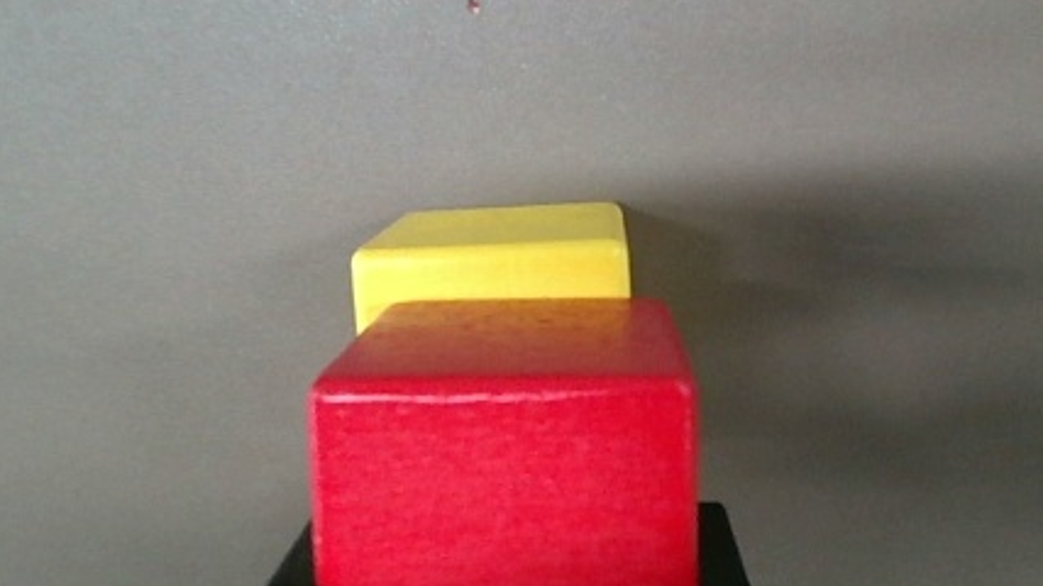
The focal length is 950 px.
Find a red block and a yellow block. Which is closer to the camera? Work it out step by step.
Red block: pixel (501, 511), depth ~ 12.3 cm
Yellow block: pixel (494, 260), depth ~ 16.7 cm
Depths: 12.3 < 16.7
Answer: red block
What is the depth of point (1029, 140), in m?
0.207
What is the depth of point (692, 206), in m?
0.211
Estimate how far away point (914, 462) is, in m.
0.218
